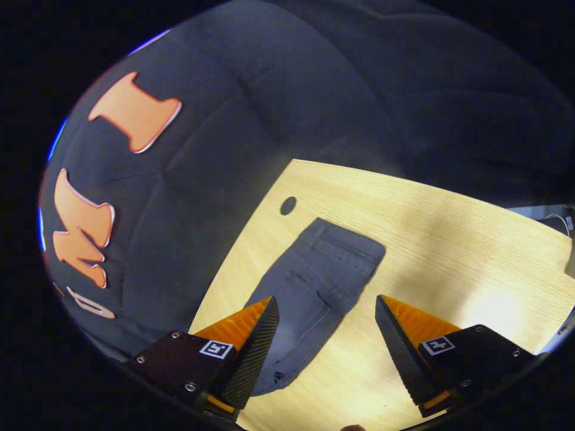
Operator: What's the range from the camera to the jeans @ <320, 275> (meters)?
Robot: It's 0.288m away.
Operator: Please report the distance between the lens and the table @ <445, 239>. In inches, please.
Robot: That's 6.8in.
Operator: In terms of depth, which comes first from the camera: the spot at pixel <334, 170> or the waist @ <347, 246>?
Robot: The nearer one is the waist @ <347, 246>.
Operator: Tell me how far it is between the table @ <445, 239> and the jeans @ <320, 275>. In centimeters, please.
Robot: Estimated: 19.7cm.
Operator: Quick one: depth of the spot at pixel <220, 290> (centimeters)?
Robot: 53.4cm from the camera.
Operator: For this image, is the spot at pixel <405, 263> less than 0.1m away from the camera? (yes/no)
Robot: No
